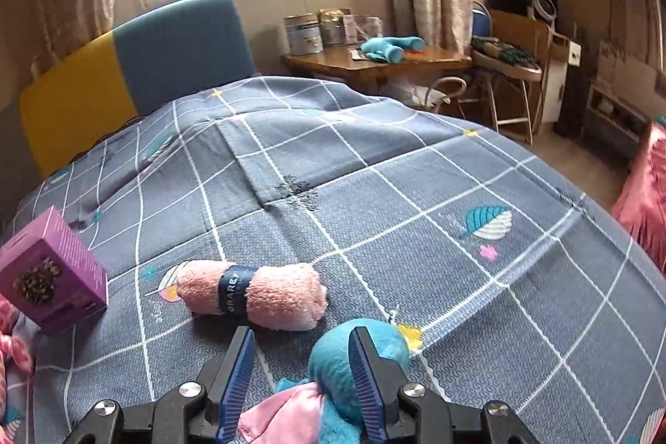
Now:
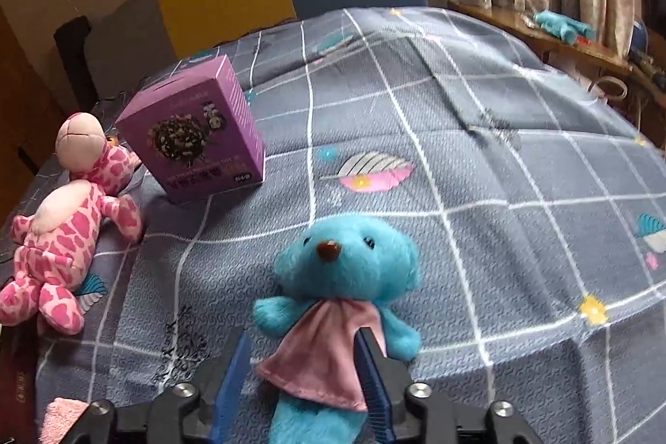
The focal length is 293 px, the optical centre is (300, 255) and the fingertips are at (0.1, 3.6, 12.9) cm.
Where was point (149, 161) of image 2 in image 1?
[21, 306]
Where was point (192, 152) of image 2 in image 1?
[48, 295]
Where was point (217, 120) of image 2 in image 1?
[55, 269]
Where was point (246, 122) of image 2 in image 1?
[80, 260]
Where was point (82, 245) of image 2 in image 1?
out of view
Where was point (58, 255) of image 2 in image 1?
out of view
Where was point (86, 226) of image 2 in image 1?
out of view
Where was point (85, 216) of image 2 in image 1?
out of view
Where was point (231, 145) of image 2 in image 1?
[71, 285]
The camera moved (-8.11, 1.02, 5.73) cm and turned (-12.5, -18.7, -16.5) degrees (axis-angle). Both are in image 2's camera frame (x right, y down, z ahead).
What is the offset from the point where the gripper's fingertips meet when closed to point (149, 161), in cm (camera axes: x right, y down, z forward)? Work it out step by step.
Same point in image 1: (21, 306)
Lens distortion: too large to triangulate
Depth ≈ 22.9 cm
Right of the camera ≈ -13.6 cm
Down from the camera ≈ -8.5 cm
Offset = (right, down, depth) - fingertips = (-13.6, -8.5, 22.9) - (0.1, 3.6, 12.9) = (-13.7, -12.1, 10.0) cm
Between the fingers? no
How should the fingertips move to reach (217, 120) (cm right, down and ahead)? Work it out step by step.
Same point in image 1: (55, 269)
Lens distortion: large, but it has little effect on this depth
With the camera's turn undone = (55, 269) rotated by (12.5, 18.7, 16.5) degrees = (194, 160)
Shift in y = 160 - 120 = 40 px
Pixels from centre = 160 - 255 = -95 px
Depth = (focal length * move down - pixels from centre * move ahead) / shift = (293 * 1.02 - (-95) * 5.73) / 40 = (298.86 - (-544.35)) / 40 = 843.21 / 40 = 21.1 cm
Right of the camera ≈ -6.7 cm
Down from the camera ≈ -10.9 cm
Offset = (right, down, depth) - fingertips = (-6.7, -10.9, 21.1) - (0.1, 3.6, 12.9) = (-6.8, -14.5, 8.2) cm
Between the fingers? no
